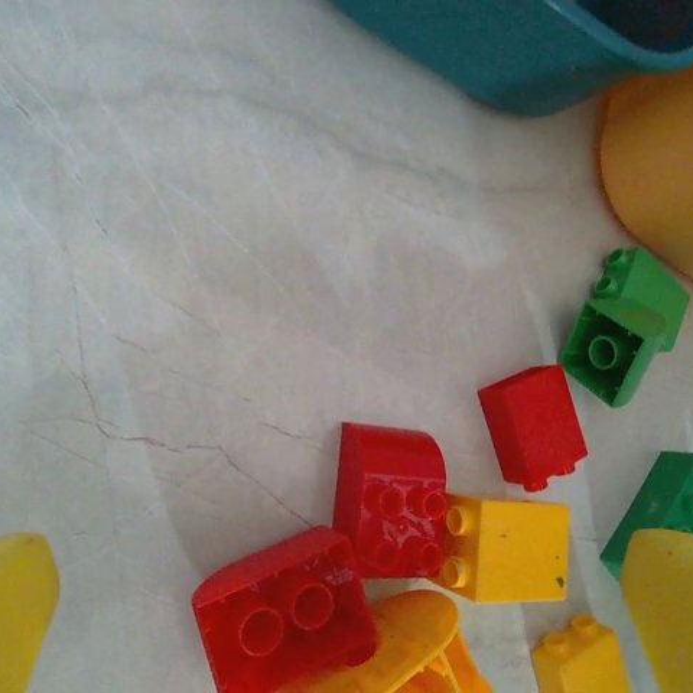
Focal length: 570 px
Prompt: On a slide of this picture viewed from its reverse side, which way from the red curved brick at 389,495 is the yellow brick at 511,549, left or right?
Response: left

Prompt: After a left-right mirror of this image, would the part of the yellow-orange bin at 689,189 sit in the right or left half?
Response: left

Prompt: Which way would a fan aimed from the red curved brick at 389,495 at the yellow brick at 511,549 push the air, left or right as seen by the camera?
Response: right

